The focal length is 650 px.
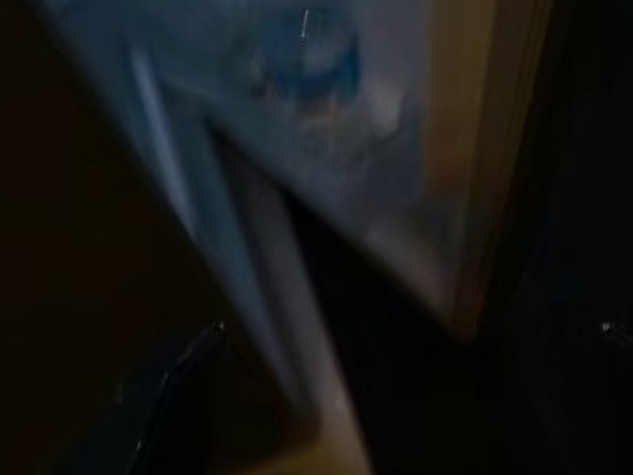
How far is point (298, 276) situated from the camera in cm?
79.8

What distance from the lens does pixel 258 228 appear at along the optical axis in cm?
83.2

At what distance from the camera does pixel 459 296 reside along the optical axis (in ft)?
2.030

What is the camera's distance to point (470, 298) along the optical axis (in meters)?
0.619

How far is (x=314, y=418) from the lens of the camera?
2.351ft

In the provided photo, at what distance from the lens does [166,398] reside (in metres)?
0.084

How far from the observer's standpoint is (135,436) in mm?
77

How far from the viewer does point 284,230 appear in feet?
2.710
